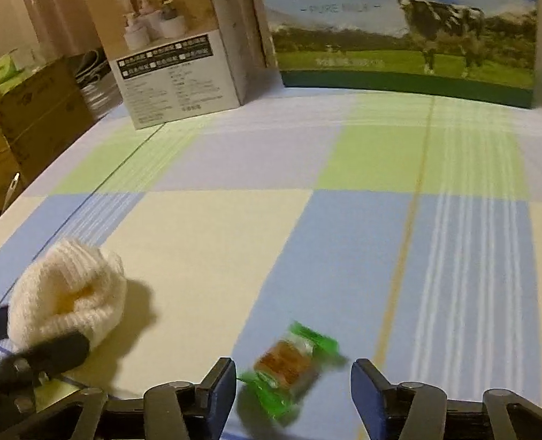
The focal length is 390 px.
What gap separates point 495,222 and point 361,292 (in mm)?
97

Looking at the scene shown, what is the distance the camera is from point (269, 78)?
49.4 centimetres

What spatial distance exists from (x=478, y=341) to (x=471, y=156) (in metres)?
0.163

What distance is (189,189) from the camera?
0.323m

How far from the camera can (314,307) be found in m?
0.201

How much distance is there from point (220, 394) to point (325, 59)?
1.234ft

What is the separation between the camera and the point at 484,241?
0.681 ft

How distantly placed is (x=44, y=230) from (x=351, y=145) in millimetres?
288

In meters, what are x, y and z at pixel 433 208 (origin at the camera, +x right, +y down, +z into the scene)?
(0.101, -0.009, 0.239)

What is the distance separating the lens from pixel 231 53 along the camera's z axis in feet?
1.341

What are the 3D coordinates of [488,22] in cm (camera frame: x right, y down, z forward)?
(18.7, -18.3, 28.8)

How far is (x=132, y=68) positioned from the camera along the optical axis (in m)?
0.412

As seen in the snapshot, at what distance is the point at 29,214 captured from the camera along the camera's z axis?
1.244ft

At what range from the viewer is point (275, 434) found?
15.2 centimetres

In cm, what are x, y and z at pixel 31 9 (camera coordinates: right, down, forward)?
(-107.2, -98.2, 139.1)

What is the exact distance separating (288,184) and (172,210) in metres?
0.090

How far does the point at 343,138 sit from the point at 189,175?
0.439 feet

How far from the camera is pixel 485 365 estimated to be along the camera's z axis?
15.1cm

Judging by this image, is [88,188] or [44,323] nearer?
[44,323]

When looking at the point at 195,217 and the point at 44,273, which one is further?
the point at 195,217

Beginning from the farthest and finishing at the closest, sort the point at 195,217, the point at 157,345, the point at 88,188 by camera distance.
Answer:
1. the point at 88,188
2. the point at 195,217
3. the point at 157,345

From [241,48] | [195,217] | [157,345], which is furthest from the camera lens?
[241,48]

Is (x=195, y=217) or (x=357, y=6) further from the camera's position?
(x=357, y=6)
